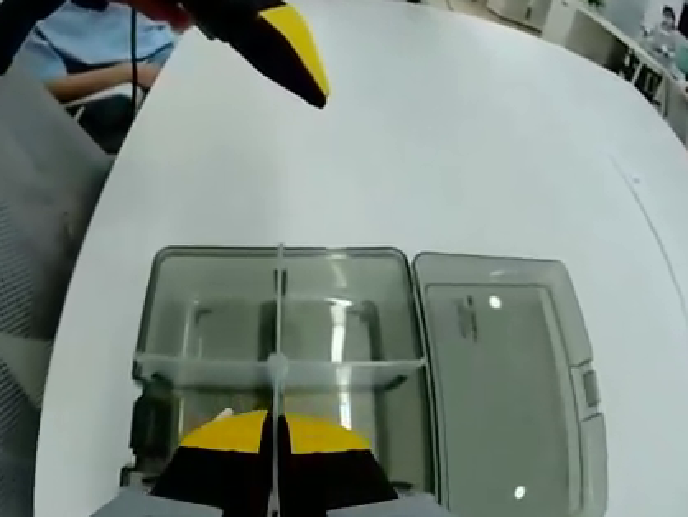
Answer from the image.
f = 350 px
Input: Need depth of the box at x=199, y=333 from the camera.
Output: About 169 mm.
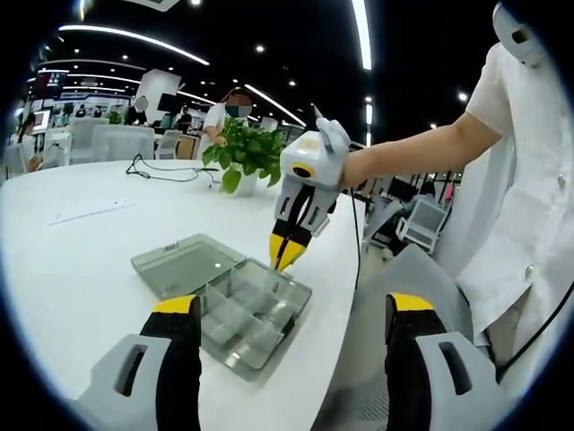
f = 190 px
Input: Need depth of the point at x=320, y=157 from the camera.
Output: About 201 mm.
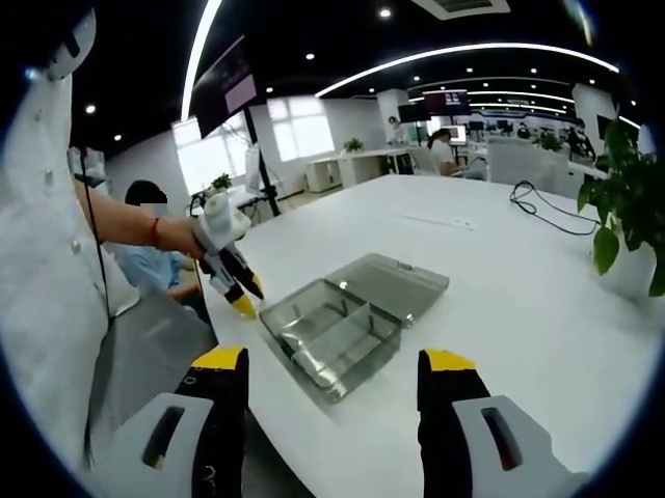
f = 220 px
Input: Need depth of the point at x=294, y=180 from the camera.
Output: About 5182 mm.
